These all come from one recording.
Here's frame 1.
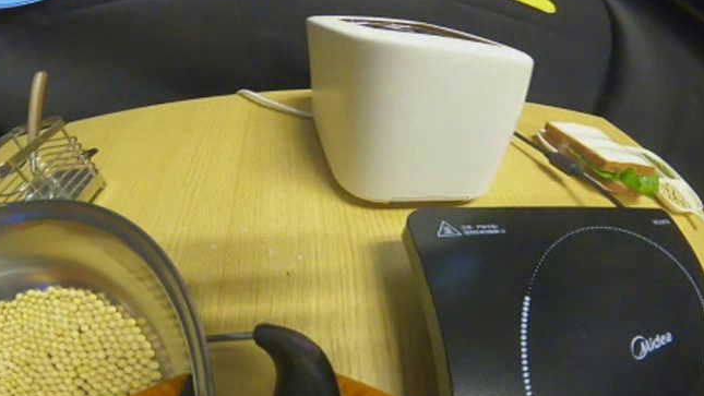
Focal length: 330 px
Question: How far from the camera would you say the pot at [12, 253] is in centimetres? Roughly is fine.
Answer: about 13 centimetres

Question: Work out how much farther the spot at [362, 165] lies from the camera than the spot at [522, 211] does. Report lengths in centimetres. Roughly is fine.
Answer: about 3 centimetres

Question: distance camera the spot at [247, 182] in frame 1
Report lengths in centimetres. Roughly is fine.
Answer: about 28 centimetres

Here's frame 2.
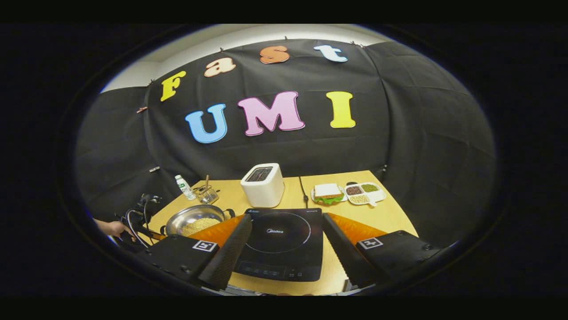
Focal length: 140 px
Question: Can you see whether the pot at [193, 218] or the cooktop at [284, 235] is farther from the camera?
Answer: the pot

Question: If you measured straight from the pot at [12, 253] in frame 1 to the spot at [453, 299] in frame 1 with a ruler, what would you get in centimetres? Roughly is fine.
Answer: about 27 centimetres

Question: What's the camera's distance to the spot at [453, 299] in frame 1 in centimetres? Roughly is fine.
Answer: about 14 centimetres

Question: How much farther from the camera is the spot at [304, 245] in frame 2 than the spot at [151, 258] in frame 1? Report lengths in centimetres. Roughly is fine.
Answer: 16 centimetres

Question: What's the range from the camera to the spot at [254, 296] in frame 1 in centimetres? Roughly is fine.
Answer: about 18 centimetres

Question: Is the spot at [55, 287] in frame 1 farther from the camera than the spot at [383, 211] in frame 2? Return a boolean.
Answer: false

